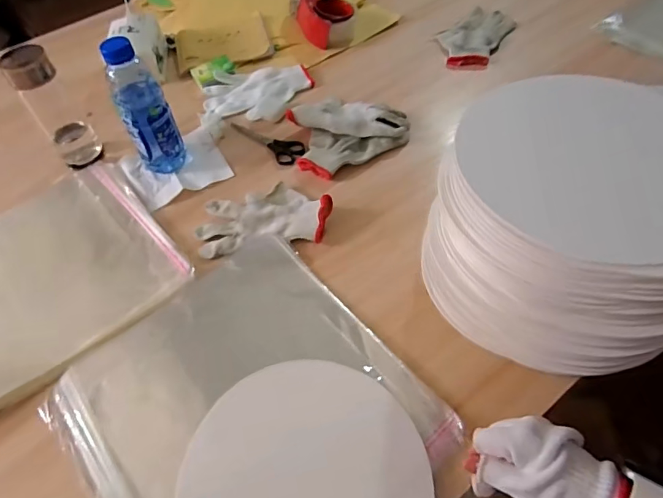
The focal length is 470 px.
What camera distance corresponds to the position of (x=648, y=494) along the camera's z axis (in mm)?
366

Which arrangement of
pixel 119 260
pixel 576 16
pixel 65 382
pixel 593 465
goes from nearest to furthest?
pixel 593 465, pixel 65 382, pixel 119 260, pixel 576 16

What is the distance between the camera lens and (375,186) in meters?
0.687

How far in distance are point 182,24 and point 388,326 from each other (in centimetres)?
83.9

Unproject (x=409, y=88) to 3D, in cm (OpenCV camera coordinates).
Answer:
(13.8, -28.4, 82.6)

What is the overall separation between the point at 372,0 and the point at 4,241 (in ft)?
2.767

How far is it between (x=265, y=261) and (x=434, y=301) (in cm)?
21.8

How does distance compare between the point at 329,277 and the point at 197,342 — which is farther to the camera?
the point at 329,277

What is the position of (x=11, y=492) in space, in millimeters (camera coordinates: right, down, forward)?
(-320, 243, 460)

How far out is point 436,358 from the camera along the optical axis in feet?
1.720

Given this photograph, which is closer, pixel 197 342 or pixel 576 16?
pixel 197 342

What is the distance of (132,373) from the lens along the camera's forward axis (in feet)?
1.711

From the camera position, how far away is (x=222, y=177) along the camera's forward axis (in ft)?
2.344

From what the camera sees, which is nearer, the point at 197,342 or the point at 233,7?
the point at 197,342

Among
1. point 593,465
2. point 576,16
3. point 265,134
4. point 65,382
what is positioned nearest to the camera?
point 593,465

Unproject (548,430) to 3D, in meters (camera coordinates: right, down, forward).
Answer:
(0.182, 0.152, 0.402)

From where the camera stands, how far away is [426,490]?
440 millimetres

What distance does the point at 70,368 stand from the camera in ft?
1.756

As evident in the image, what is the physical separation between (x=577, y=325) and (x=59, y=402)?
1.770 feet

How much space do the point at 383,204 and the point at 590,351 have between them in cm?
32.1

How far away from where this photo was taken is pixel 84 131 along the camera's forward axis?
0.732 meters

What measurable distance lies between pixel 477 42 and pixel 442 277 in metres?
0.576

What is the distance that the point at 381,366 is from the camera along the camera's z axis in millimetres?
518
